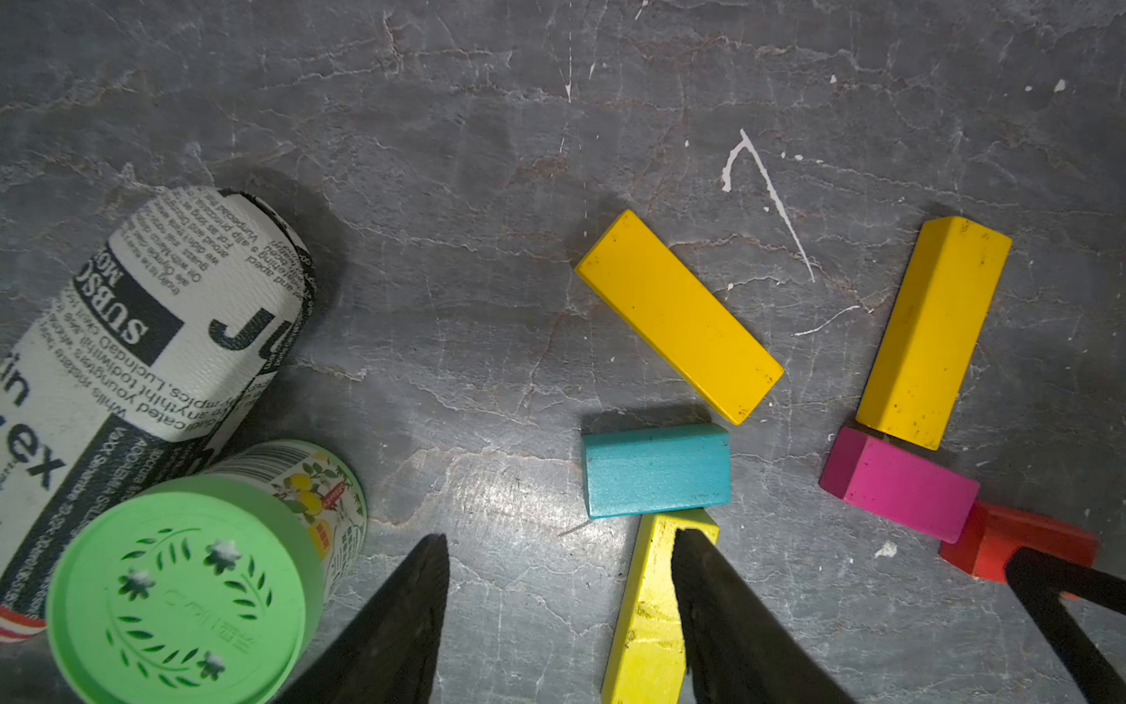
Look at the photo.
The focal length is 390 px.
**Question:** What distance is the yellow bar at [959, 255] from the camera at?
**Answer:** The depth is 16.6 centimeters.

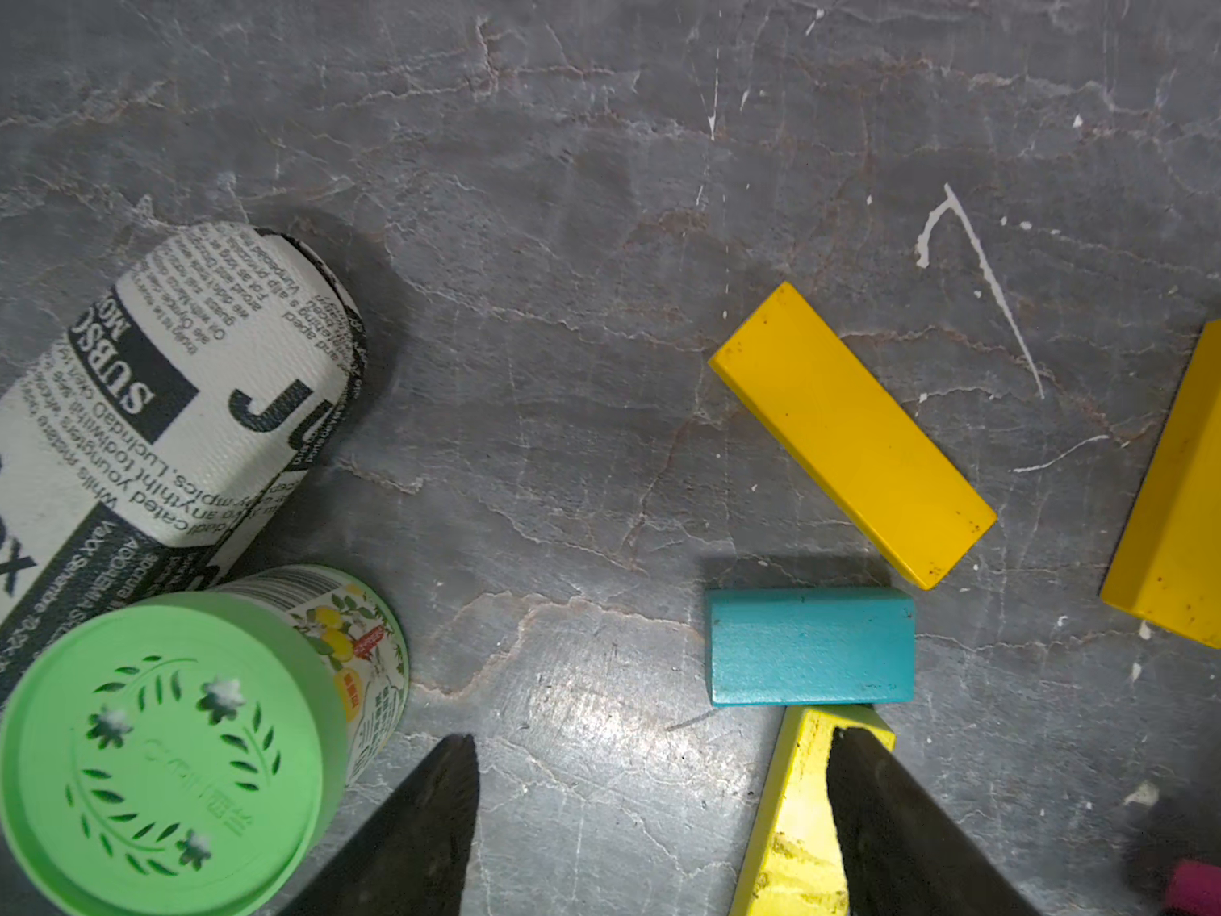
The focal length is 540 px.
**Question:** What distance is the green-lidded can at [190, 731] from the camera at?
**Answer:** The depth is 11.7 centimeters.

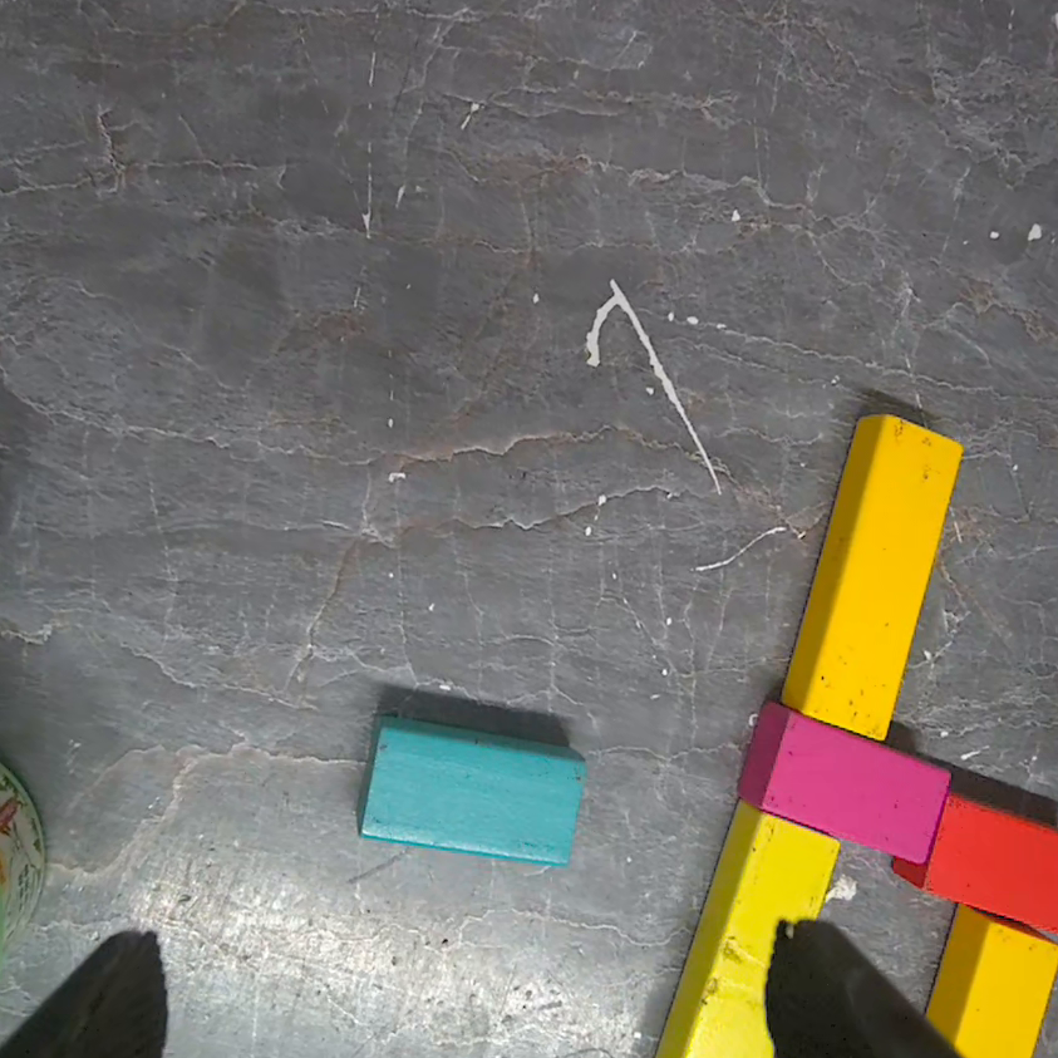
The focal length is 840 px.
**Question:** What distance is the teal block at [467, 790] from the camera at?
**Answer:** The depth is 23.1 centimeters.

